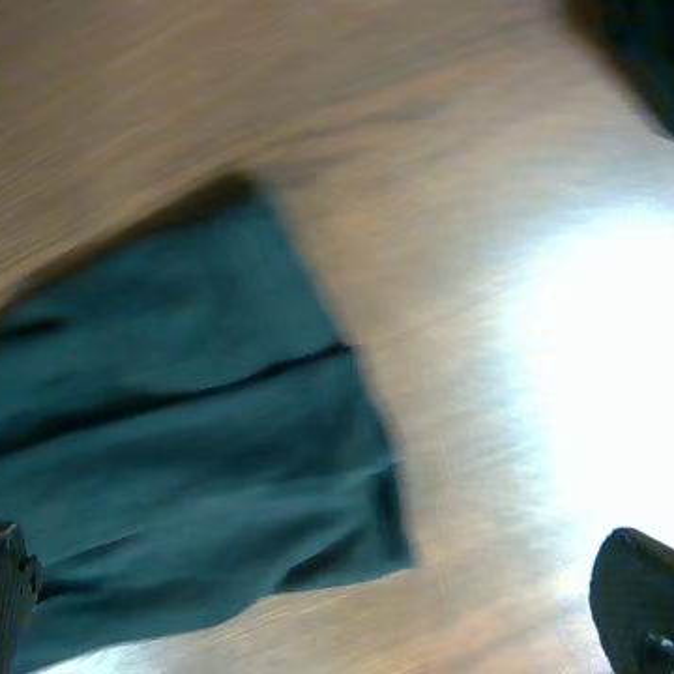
How far in the gripper's pointing direction does the dark grey-green cloth garment located at x=152, y=424 lie beyond the fingertips? (in centimetres) Leave out the unit.
13.4
Determine whether the dark grey-green cloth garment located at x=152, y=424 is positioned to the right of the gripper in the frame. Write 1 for yes and 0 for no.
0
